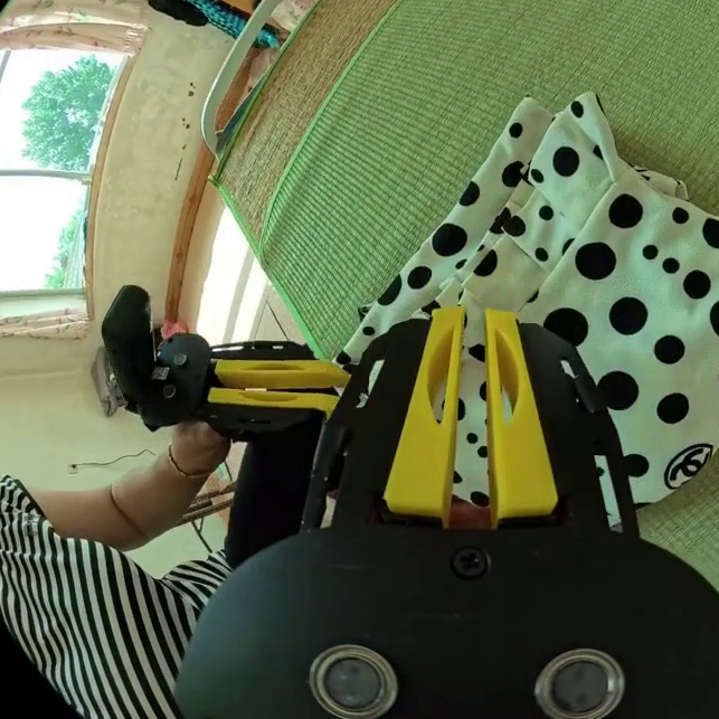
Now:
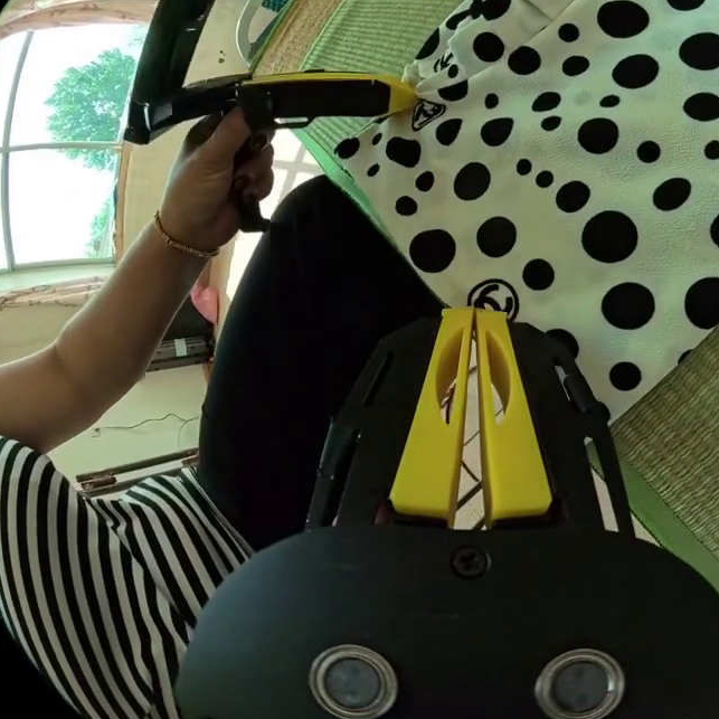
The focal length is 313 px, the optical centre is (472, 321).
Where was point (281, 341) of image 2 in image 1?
[298, 498]
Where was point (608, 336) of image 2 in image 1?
hidden
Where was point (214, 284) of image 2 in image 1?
[183, 318]
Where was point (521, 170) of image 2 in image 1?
[470, 441]
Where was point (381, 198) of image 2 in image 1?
hidden
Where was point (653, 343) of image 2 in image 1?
hidden
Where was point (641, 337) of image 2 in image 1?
hidden
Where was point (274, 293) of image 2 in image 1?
[286, 464]
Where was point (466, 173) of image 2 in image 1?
hidden
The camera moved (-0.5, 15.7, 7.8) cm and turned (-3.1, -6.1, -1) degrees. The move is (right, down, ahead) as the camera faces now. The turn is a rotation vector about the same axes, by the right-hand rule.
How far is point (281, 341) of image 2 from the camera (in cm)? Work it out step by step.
In image 1: (298, 498)
Lens distortion: too large to triangulate
Depth by eye ≈ 23.0 cm
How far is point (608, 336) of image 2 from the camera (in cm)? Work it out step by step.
In image 1: hidden, so can't triangulate
Depth by eye ≈ 13.9 cm
